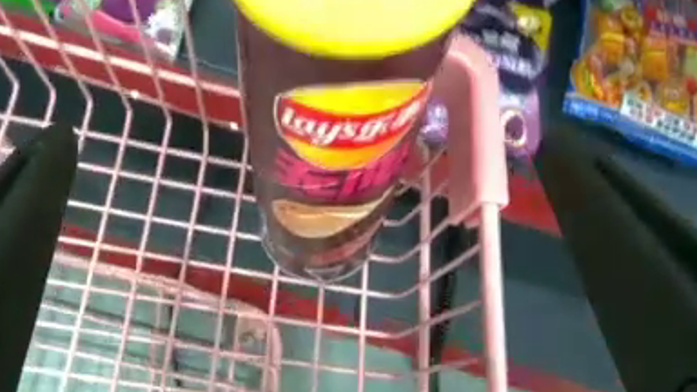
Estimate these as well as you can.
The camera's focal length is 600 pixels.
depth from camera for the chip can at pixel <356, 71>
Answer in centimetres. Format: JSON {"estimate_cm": 14.9}
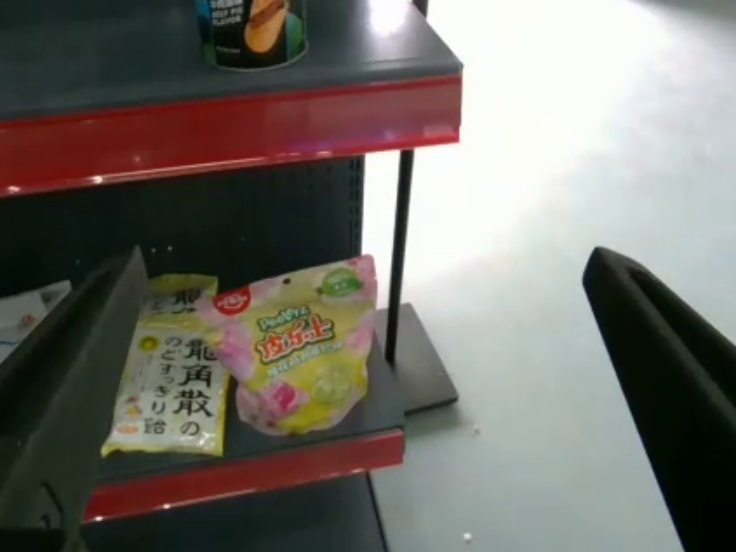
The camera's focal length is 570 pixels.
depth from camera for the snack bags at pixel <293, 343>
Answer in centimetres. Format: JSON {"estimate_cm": 56.8}
